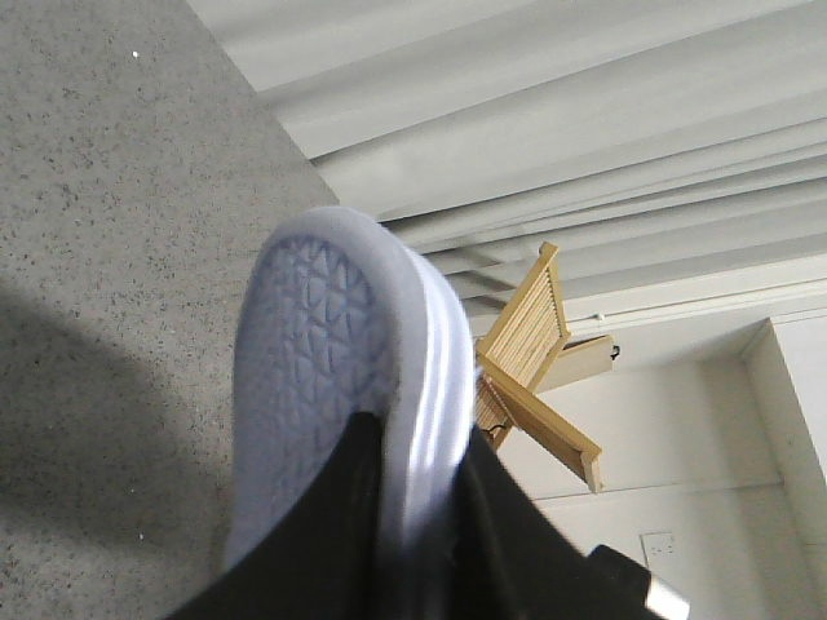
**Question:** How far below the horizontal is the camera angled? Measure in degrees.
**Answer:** 12°

